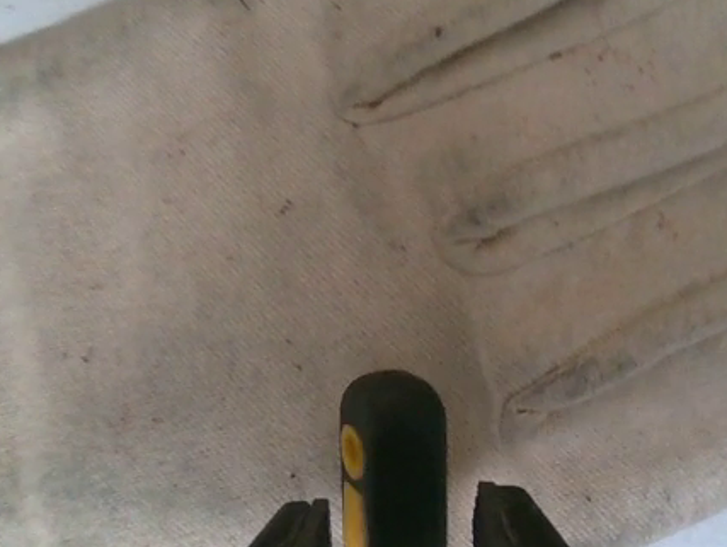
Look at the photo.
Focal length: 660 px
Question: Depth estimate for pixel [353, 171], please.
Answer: That's 122 mm.

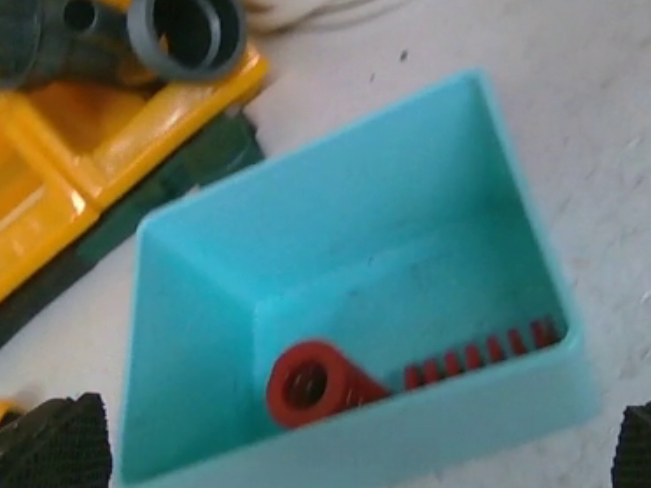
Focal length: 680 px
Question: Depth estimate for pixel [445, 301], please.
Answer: That's 263 mm.

